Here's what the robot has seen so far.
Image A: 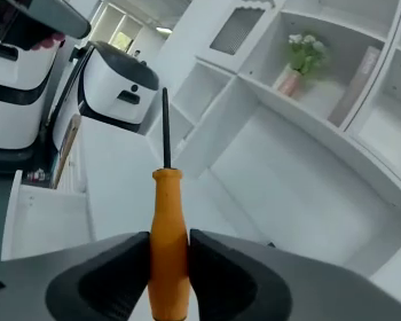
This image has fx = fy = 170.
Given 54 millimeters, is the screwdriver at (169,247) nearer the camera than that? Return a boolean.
False
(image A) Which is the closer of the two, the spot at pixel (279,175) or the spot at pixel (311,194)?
The spot at pixel (311,194)
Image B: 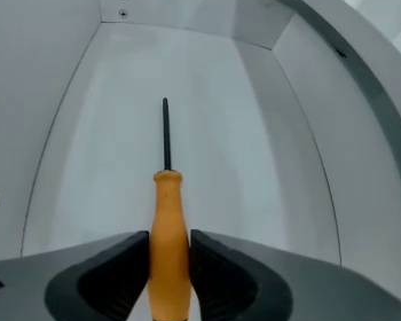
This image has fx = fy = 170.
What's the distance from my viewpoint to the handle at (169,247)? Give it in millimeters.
99 millimeters
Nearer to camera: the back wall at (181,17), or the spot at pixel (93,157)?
The spot at pixel (93,157)
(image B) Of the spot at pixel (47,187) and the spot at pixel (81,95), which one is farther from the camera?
The spot at pixel (81,95)
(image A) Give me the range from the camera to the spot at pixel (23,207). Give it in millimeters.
323 millimeters
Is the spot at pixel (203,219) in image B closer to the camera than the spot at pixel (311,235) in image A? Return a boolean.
True
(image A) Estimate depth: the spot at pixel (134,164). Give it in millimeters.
653 millimeters
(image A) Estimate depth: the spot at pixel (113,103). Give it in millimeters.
988 millimeters
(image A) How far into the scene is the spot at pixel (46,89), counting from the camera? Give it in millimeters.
778 millimeters
